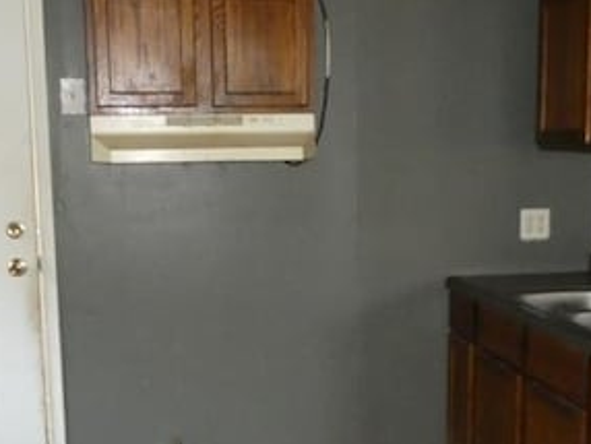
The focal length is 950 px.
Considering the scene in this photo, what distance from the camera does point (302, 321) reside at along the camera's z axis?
145 inches

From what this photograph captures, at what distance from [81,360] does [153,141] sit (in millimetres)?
881

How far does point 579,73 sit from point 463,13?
2.01 feet

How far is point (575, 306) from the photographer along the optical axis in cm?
339

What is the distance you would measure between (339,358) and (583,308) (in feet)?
3.12

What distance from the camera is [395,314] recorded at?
3.76 meters

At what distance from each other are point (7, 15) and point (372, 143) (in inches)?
55.5

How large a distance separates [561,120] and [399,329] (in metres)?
1.00

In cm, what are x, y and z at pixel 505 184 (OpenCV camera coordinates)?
(83, -14, 380)

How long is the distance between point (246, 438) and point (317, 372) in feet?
1.24

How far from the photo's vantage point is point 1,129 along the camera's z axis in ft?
11.2

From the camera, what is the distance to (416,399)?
12.5ft

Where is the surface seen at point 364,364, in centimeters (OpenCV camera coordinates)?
(27, 57, 375)

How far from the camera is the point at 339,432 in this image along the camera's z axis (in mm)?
3744

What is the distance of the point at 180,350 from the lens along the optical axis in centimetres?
361

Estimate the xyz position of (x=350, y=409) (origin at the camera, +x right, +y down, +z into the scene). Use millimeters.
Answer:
(218, 749, 3750)

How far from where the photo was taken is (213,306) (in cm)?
363

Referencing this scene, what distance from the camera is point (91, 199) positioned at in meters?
3.51
